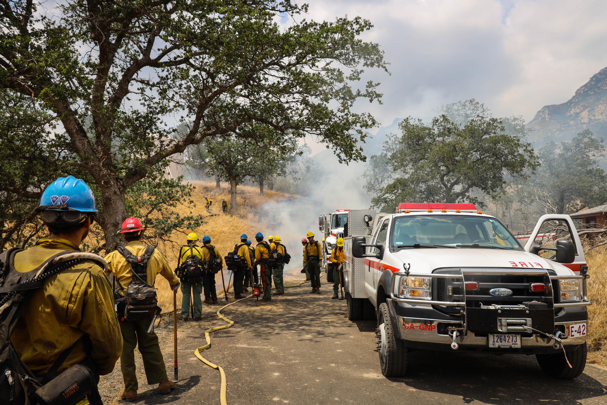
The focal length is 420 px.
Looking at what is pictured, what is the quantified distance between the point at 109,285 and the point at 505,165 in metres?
32.6

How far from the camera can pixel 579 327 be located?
4.50 meters

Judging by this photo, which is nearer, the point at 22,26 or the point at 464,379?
the point at 464,379

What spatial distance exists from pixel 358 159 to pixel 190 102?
16.9 feet

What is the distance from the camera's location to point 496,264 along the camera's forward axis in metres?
4.64

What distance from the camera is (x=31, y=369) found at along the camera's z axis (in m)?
2.06

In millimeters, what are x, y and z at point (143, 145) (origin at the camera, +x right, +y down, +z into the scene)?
(-4193, -1484, 10984)

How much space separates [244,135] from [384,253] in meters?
7.96

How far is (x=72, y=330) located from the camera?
2.16 m

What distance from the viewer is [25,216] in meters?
12.3

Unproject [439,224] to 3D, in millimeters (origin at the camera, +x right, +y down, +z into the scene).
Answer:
(2054, 340, 6336)

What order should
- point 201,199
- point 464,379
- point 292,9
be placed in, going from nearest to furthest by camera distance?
1. point 464,379
2. point 292,9
3. point 201,199

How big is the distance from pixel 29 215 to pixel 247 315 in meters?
6.57

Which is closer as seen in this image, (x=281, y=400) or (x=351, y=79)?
(x=281, y=400)

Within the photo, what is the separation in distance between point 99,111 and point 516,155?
95.9 feet

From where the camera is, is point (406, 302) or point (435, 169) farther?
point (435, 169)

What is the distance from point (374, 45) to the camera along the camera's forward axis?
22.0 m

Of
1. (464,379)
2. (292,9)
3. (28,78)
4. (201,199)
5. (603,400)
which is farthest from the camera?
(201,199)

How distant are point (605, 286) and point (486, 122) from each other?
26.2 meters

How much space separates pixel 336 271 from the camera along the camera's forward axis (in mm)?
13688

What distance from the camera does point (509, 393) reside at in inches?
184

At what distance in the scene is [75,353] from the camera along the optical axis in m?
2.18

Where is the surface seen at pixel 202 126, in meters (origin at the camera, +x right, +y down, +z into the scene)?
(-3.09, -2.32, 12.77)
